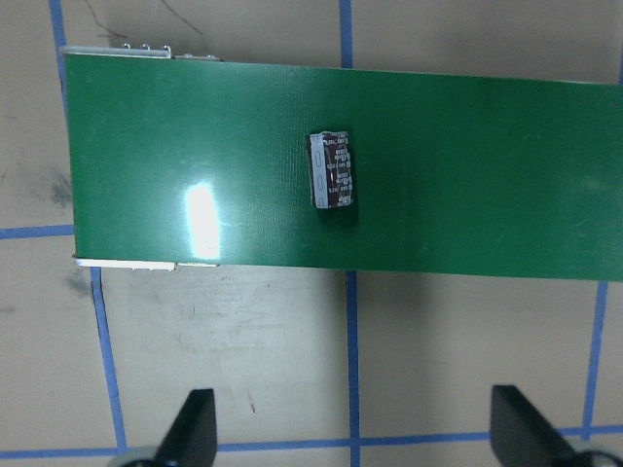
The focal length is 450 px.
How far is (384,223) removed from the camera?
34.9cm

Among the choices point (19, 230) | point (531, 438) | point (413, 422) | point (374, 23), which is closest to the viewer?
point (531, 438)

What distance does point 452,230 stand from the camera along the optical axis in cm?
35.1

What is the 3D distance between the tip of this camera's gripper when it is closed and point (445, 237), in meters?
0.218

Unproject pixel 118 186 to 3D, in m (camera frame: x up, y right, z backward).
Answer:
(0.035, -0.149, -0.338)

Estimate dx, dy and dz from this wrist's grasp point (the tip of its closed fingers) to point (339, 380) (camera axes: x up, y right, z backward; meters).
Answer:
(-0.091, 0.012, -0.292)

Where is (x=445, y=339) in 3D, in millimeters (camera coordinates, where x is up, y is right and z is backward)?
(-105, 128, -445)

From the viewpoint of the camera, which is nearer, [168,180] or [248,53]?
[168,180]

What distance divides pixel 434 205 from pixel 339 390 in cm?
22.1

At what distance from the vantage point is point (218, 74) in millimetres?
326

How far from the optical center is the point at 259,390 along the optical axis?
45.4 cm

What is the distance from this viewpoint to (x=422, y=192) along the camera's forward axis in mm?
346

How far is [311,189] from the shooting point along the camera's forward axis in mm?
337

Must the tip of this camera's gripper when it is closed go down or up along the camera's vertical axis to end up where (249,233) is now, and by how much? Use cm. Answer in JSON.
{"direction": "up", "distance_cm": 5.8}

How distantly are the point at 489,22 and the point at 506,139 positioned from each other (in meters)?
0.116

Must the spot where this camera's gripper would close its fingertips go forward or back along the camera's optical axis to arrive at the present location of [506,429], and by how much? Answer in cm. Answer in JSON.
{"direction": "back", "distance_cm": 2.7}

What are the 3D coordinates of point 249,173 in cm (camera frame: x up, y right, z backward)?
(4.5, -5.0, -34.0)

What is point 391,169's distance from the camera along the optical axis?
343mm

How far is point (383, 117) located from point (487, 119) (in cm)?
7.9

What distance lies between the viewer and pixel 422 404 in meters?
0.459

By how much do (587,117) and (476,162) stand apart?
90 mm

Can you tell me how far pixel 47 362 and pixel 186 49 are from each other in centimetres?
33.1

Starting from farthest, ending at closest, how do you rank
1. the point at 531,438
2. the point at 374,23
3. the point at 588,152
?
the point at 374,23 → the point at 588,152 → the point at 531,438

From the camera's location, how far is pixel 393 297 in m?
0.435

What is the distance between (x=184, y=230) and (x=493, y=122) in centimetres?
24.8

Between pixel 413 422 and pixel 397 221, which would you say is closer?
pixel 397 221

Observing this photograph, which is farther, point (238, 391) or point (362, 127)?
point (238, 391)
